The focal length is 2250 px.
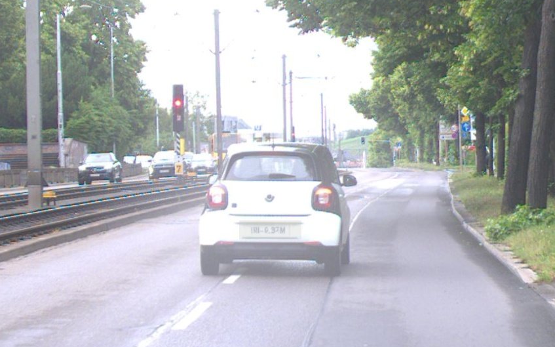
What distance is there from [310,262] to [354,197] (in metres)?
1.07

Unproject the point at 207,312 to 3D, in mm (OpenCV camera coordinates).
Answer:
(-625, 1231, 20063)

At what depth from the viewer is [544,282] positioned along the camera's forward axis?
2461 centimetres

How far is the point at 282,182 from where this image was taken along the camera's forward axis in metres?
24.9

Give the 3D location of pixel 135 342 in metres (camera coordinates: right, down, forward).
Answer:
(-1.09, 1.28, 17.30)

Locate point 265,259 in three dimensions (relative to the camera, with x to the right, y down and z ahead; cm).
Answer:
(-14, 96, 2519)

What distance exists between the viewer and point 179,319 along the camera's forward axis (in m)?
19.4

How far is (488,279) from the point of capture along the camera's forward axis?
25071mm

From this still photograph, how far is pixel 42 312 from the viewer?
20146mm

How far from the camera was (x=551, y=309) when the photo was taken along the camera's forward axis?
66.2 ft

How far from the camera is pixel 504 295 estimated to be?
72.7 ft

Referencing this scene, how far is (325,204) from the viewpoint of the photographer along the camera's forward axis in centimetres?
2492

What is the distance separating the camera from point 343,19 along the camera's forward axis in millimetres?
47103
